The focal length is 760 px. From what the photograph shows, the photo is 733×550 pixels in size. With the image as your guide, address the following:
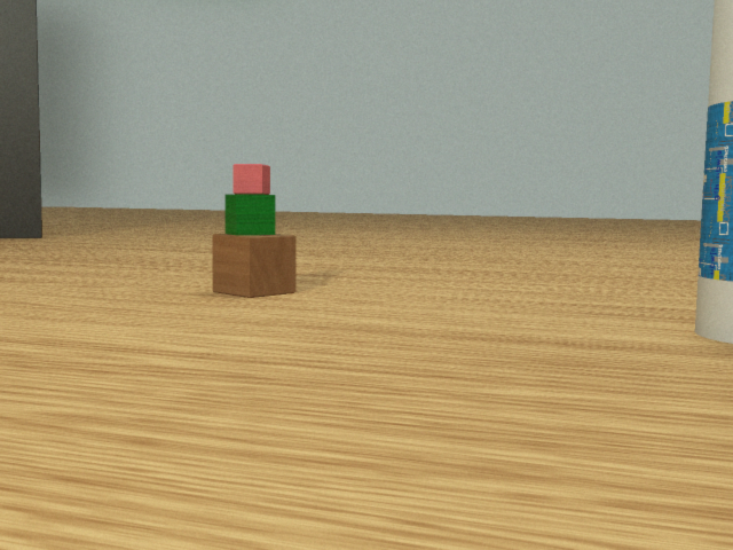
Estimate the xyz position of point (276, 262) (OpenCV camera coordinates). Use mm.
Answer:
(-82, -11, 695)

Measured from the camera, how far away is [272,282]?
693 millimetres

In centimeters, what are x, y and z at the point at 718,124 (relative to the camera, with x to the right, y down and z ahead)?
(23.0, -9.8, 49.6)

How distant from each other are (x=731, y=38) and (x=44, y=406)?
45.3 cm

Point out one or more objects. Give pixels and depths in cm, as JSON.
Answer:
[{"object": "block", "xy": [252, 179], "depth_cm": 69.3}, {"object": "cube", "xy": [254, 265], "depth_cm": 67.6}]

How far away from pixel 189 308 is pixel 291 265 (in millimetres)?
130

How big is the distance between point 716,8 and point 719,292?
188 mm

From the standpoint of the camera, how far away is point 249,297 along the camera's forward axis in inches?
26.65

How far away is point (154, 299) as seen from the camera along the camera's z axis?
656mm

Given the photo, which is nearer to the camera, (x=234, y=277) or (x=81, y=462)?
(x=81, y=462)

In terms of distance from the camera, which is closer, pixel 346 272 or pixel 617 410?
pixel 617 410

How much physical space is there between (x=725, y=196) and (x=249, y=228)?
1.284ft

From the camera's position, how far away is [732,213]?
19.16 inches

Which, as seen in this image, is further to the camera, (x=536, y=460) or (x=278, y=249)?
(x=278, y=249)

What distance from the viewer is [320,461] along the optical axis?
0.26 meters

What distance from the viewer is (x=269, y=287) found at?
69.1cm

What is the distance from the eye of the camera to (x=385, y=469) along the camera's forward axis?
0.25m

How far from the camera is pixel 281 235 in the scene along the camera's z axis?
2.290ft
